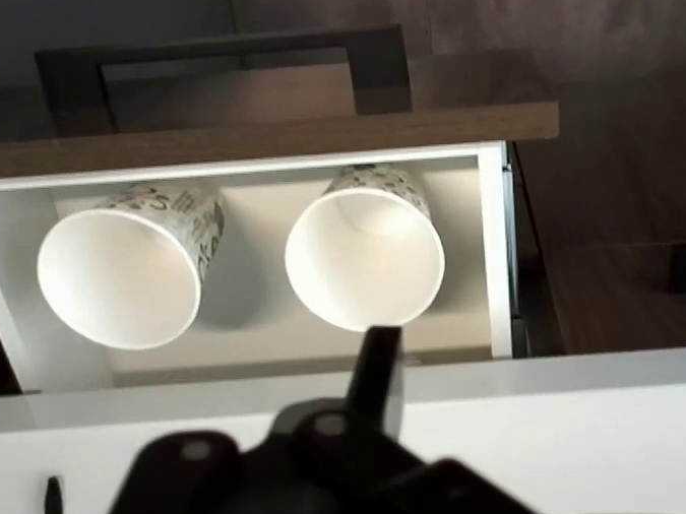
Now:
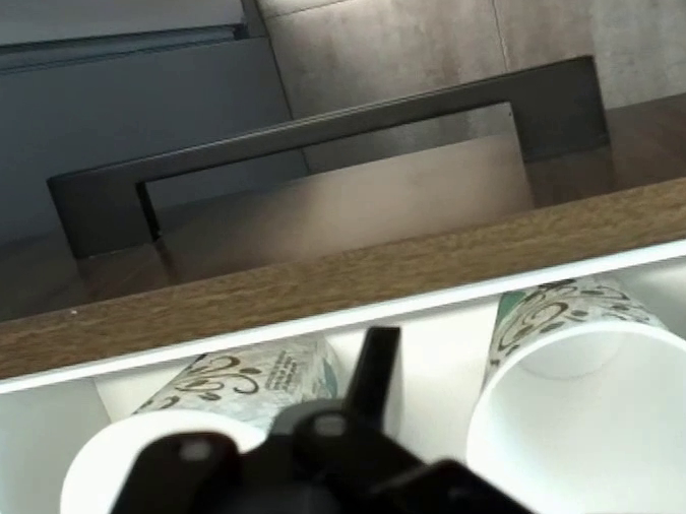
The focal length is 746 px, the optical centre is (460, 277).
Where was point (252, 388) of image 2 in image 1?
[162, 206]
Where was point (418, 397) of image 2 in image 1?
[281, 237]
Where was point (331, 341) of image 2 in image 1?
[222, 191]
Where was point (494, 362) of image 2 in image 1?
[306, 207]
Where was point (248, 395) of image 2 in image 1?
[159, 209]
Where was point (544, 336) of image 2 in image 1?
[335, 193]
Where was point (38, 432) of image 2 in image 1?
[15, 222]
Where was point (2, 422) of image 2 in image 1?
out of view
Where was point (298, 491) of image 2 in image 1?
on the gripper
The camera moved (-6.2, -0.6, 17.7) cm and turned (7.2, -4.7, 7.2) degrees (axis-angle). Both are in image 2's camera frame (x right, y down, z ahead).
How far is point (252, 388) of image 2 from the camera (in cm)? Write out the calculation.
In image 1: (162, 206)
Lens distortion: small
Corrected for the turn = (162, 206) rotated by (-7.2, 4.7, -7.2) degrees = (231, 333)
Parallax in y = 333 - 388 = -55 px
Pixels from centre = 333 - 277 = 56 px
Depth = (focal length * move down - pixels from centre * move ahead) / parallax = (746 * (-0.6) - 56 * 17.7) / (-55) = (-447.6 - 991.2) / (-55) = -1438.8 / (-55) = 26.2 cm
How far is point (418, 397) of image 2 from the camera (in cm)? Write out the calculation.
In image 1: (281, 237)
Lens distortion: small
Corrected for the turn = (281, 237) rotated by (-7.2, 4.7, -7.2) degrees = (346, 349)
Parallax in x = 346 - 418 = -72 px
Pixels from centre = 346 - 460 = -114 px
Depth = (focal length * move right - pixels from centre * move ahead) / parallax = (746 * (-6.2) - (-114) * 17.7) / (-72) = (-4625.2 - (-2017.8)) / (-72) = -2607.4 / (-72) = 36.2 cm
